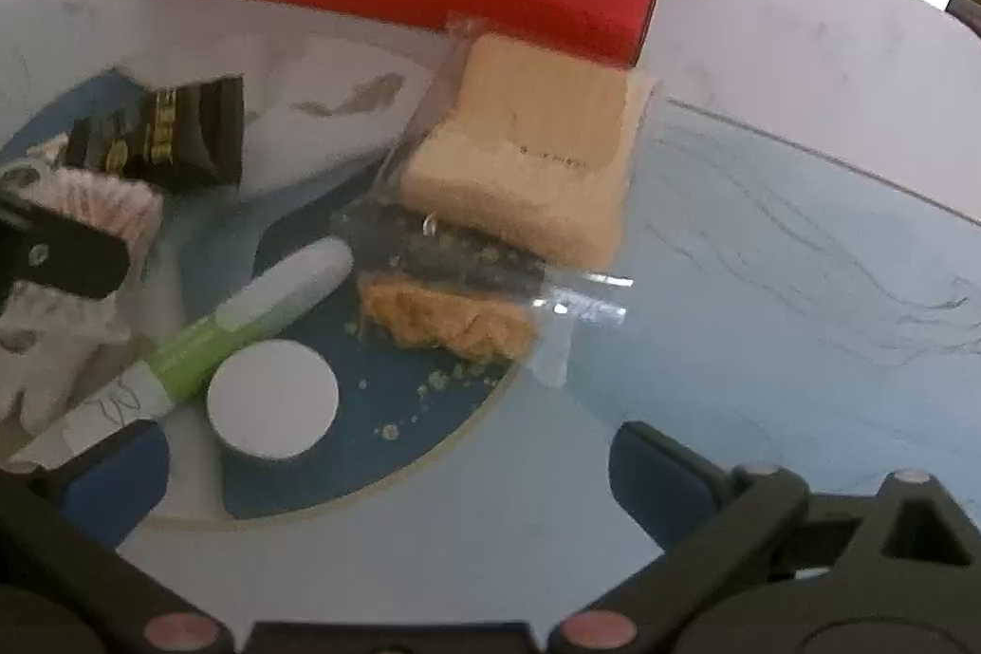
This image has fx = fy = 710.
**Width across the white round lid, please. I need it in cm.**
3.9 centimeters

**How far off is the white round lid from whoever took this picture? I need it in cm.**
20.3 centimeters

